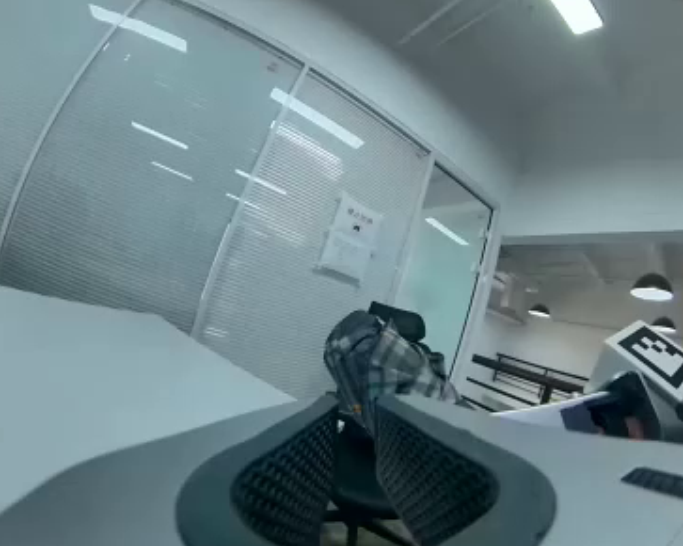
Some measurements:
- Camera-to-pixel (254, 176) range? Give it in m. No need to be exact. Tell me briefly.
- Close to 1.4 meters.
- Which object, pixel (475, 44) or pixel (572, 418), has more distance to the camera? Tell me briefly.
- Looks like pixel (475, 44).
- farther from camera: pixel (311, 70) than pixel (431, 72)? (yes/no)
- no
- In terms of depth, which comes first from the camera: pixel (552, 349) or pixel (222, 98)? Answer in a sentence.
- It looks like pixel (222, 98) is nearer.
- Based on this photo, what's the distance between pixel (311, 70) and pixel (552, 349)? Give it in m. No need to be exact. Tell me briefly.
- ~6.9 meters
